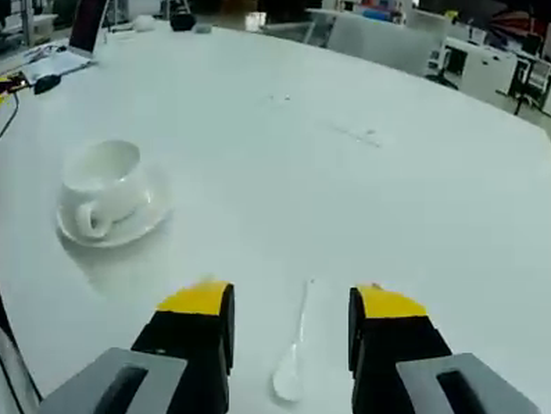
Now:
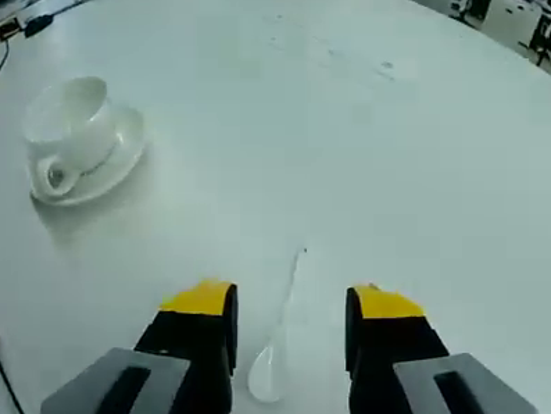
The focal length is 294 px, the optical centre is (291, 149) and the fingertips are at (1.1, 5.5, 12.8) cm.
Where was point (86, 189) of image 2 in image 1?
[119, 234]
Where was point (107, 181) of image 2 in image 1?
[139, 228]
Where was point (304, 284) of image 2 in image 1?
[313, 307]
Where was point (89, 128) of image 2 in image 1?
[124, 182]
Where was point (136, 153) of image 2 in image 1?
[164, 206]
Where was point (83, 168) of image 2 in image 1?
[116, 216]
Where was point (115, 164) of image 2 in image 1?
[145, 215]
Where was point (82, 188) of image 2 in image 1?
[115, 233]
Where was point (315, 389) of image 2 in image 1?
[321, 393]
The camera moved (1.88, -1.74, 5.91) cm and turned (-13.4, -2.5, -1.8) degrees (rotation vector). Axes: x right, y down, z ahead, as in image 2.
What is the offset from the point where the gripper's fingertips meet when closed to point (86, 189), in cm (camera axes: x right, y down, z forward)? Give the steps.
In image 1: (119, 234)
Lens distortion: too large to triangulate
Depth by eye ≈ 21.9 cm
Right of the camera ≈ -18.6 cm
Down from the camera ≈ 3.7 cm
From the fingertips = (right, down, depth) - fingertips = (-18.6, 3.7, 21.9) - (1.1, 5.5, 12.8) = (-19.7, -1.8, 9.1) cm
Would closing now pinch that exact spot? no
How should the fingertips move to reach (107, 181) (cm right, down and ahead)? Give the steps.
In image 1: (139, 228)
Lens distortion: too large to triangulate
Depth by eye ≈ 22.8 cm
Right of the camera ≈ -16.7 cm
Down from the camera ≈ 2.9 cm
From the fingertips = (right, down, depth) - fingertips = (-16.7, 2.9, 22.8) - (1.1, 5.5, 12.8) = (-17.8, -2.6, 10.0) cm
Would closing now pinch that exact spot? no
